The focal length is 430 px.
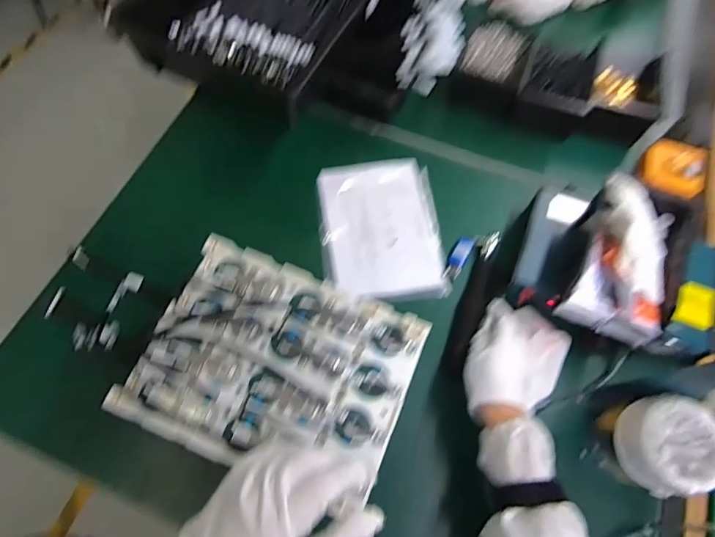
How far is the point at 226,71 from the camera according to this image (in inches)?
24.81

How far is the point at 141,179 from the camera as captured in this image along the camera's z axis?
66.5cm

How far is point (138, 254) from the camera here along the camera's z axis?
66.0cm

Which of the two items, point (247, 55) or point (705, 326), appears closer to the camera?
point (705, 326)

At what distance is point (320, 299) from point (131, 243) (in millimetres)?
391

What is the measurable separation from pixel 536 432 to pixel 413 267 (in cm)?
26.7

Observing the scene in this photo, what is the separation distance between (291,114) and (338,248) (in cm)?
19.2

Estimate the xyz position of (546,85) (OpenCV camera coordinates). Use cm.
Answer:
(29.0, -28.1, 65.9)

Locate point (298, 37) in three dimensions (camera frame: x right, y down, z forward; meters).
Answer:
(-0.086, -0.335, 0.623)

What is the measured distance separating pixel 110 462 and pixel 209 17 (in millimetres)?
734

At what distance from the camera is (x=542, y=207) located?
58.5cm

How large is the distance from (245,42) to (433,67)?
0.274 m

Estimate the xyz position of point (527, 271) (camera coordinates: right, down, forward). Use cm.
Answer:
(21.1, 0.4, 53.4)

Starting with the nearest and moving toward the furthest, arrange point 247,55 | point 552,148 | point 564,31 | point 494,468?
1. point 494,468
2. point 247,55
3. point 552,148
4. point 564,31

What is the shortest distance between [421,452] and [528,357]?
168mm

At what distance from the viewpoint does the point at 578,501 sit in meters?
0.484

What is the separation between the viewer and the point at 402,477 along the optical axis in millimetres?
504

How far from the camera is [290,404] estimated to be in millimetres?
383

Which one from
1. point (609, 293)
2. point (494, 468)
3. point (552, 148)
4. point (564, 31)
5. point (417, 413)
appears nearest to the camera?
point (494, 468)

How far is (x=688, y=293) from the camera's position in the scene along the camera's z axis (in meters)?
0.540

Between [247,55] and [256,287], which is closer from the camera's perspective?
[256,287]

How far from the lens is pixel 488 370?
18.05 inches
